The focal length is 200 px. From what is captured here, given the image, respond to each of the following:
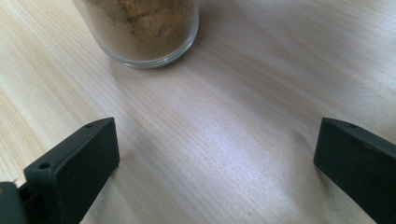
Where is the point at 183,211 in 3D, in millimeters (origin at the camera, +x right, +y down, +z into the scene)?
(-8, 58, 118)

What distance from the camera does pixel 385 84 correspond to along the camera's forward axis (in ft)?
0.492

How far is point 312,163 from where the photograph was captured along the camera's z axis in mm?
128

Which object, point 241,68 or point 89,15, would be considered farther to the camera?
point 241,68

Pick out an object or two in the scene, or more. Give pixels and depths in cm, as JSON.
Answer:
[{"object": "brown-powder jar", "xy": [140, 28], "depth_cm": 12.3}]

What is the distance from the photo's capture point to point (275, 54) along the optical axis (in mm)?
164

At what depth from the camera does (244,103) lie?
0.147 metres

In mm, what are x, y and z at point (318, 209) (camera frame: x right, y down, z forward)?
(70, 57, 117)

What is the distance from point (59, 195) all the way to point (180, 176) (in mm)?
73

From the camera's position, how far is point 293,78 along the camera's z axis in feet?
0.505

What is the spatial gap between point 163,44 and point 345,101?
0.448ft

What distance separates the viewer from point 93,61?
16.5 cm

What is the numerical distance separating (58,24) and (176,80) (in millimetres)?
126

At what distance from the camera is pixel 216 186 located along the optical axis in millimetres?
124

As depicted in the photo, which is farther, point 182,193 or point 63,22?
point 63,22

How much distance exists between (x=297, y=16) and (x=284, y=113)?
9.9 centimetres

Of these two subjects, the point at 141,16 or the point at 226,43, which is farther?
the point at 226,43

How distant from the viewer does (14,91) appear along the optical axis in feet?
0.507
